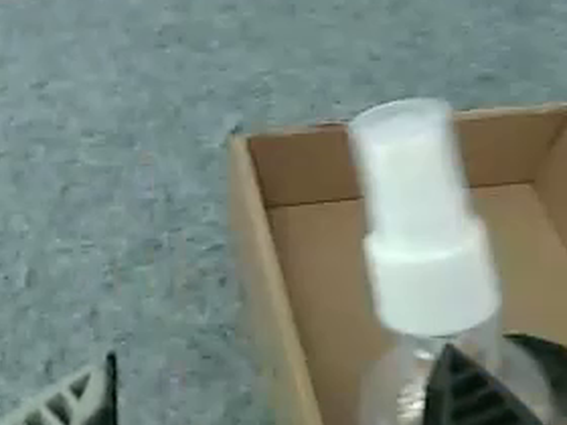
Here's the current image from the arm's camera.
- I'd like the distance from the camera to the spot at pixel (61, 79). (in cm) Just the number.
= 47.7
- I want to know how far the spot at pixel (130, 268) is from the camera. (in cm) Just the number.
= 40.5
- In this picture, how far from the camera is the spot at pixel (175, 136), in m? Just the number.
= 0.460
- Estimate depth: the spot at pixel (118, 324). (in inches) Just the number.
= 15.2
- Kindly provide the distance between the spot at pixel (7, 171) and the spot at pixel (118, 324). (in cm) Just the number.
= 10.4
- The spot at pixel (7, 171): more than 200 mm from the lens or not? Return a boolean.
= true
